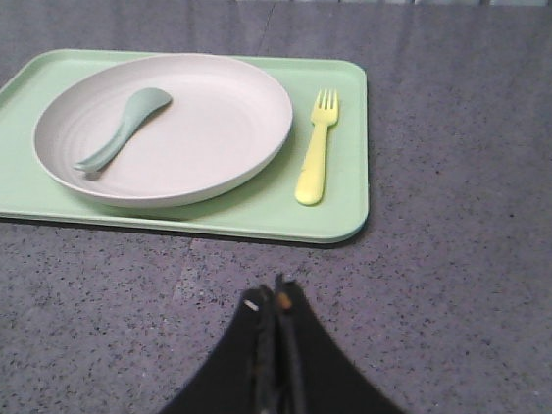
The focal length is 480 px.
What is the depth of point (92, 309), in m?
0.319
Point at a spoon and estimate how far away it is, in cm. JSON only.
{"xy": [147, 100], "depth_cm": 47.7}
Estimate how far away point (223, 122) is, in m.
0.477
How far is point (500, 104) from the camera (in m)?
0.485
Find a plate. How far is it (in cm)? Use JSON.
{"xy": [224, 127], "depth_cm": 47.0}
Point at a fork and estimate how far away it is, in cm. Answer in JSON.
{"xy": [324, 115], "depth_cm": 47.0}
